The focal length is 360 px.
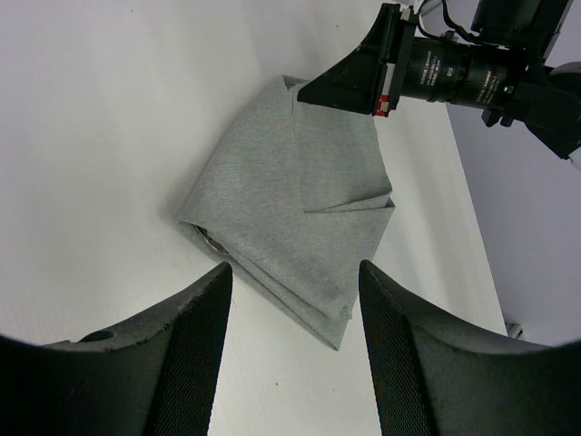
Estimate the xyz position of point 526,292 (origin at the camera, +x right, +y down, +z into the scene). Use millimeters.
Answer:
(485, 152, 742)

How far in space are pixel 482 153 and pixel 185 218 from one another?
2.165ft

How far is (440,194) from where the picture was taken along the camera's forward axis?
645 millimetres

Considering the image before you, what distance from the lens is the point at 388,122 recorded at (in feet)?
1.872

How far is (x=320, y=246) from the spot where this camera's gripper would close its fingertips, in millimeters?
282

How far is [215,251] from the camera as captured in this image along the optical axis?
341mm

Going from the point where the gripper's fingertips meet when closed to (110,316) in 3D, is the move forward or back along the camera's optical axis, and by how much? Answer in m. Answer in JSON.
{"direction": "forward", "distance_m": 0.124}

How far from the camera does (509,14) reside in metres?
0.297

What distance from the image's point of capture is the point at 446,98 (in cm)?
34.0

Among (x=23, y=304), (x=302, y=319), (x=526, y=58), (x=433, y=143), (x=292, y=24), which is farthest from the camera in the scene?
(x=433, y=143)

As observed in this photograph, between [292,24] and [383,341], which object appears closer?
[383,341]

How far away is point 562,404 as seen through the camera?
3.9cm

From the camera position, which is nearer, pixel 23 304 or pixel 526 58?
pixel 23 304

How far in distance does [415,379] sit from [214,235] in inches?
10.86

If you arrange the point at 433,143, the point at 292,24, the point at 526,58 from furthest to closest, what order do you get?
1. the point at 433,143
2. the point at 292,24
3. the point at 526,58

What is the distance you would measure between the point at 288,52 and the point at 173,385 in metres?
0.447

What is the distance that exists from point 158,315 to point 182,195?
0.836 feet

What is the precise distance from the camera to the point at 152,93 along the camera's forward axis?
32.5 centimetres

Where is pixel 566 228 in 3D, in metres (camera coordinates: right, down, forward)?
(0.512, 0.017, 0.664)

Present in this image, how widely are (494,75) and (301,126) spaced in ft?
0.697

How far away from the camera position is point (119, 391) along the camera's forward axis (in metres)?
0.056

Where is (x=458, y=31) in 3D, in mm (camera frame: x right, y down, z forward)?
(153, -176, 330)

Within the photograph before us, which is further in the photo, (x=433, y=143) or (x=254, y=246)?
(x=433, y=143)

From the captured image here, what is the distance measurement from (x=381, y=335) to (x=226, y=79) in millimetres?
348

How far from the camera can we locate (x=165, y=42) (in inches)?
13.48

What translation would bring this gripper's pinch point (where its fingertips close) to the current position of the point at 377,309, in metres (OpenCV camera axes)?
(0.027, 0.009, -0.040)

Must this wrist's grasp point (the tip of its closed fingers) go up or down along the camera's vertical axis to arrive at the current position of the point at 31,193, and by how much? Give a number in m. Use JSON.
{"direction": "up", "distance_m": 0.038}
